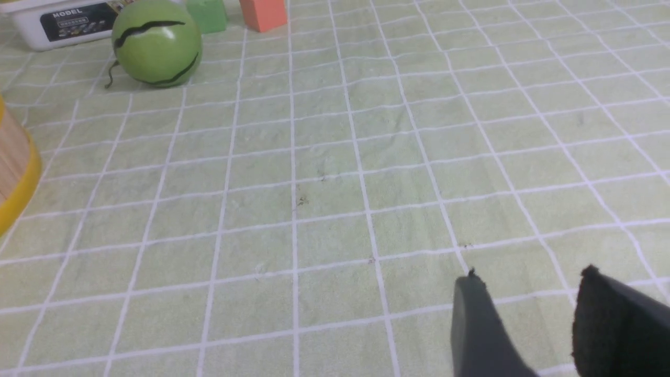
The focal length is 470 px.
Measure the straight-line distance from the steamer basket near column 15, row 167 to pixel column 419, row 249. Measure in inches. 11.1
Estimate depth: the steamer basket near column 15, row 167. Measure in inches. 13.0
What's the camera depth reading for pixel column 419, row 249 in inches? 10.9
